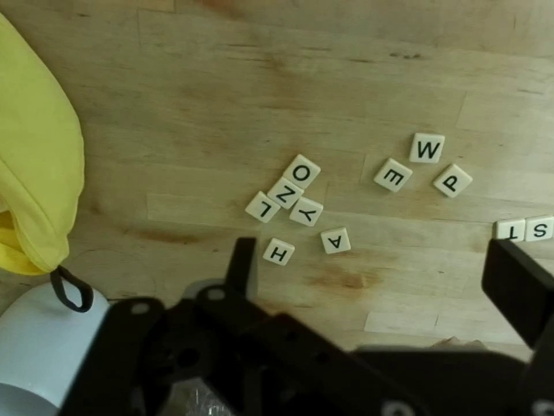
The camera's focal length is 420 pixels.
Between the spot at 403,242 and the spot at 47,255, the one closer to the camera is the spot at 47,255.
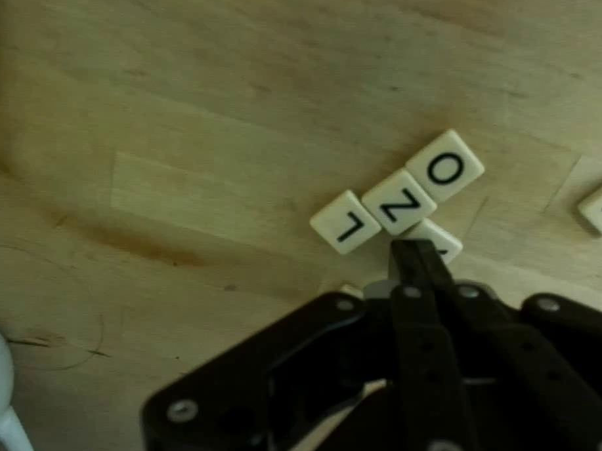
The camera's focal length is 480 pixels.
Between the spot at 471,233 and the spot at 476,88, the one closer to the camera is the spot at 476,88.
